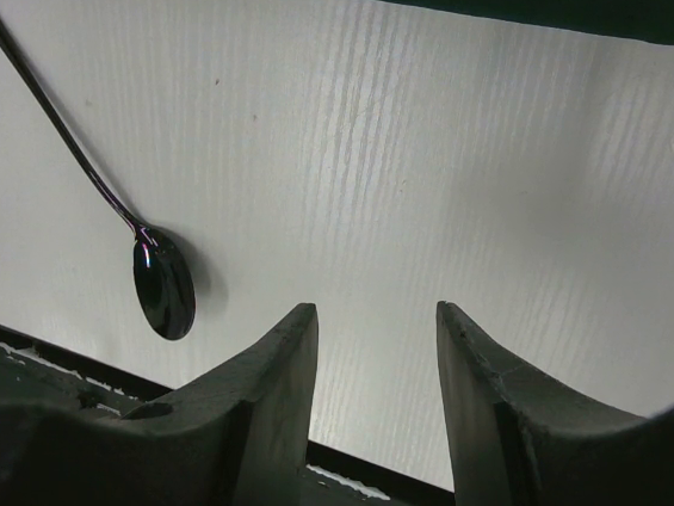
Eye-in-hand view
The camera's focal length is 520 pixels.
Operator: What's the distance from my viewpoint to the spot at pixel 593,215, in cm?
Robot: Approximately 17.6 centimetres.
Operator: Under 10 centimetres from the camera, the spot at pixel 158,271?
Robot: nope
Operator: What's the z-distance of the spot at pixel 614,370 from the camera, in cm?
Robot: Roughly 19.5 centimetres from the viewpoint.
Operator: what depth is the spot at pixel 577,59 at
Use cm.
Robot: 15.9 centimetres, roughly.
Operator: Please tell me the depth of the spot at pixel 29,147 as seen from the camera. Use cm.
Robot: About 26.7 centimetres.
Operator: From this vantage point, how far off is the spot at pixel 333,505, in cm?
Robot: Somewhere near 28.6 centimetres.
